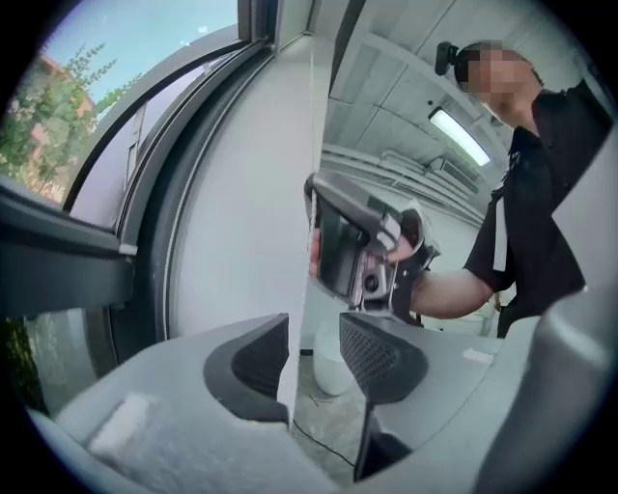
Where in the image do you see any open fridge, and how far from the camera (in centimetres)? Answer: I can't see the open fridge here.
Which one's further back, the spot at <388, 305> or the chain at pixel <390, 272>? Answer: I can't answer that: there isn't a chain in the photo.
I want to know how far the white wall at pixel <241, 213> is from the camera. Answer: 22.3 centimeters.
